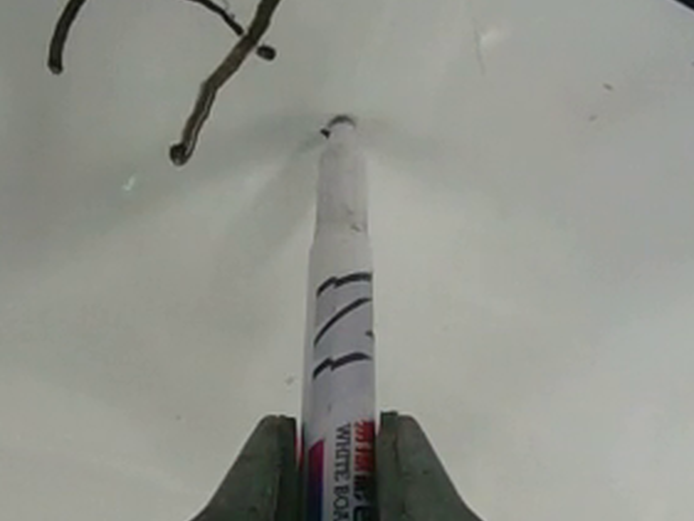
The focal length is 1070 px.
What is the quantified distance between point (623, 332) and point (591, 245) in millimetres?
25

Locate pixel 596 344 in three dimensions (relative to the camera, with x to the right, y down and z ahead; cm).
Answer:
(5.2, 1.8, 22.2)

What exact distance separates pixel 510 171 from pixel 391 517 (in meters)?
0.10

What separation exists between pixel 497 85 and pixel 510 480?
11.1 centimetres

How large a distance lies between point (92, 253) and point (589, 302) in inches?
3.95

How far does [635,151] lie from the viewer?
0.19 metres

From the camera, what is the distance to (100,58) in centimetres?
18.4

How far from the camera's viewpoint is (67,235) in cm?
21.3

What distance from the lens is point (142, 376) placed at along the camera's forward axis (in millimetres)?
241

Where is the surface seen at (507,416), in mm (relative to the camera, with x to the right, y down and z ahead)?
(36, 35, 239)

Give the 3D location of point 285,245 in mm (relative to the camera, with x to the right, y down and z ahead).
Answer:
(-12, -3, 210)

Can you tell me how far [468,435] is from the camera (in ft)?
0.80

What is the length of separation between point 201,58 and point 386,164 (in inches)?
1.49

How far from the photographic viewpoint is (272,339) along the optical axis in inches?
9.00

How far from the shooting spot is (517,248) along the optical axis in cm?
20.5

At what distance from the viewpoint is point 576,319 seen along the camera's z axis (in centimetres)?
21.7

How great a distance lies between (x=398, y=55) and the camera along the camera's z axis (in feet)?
0.59
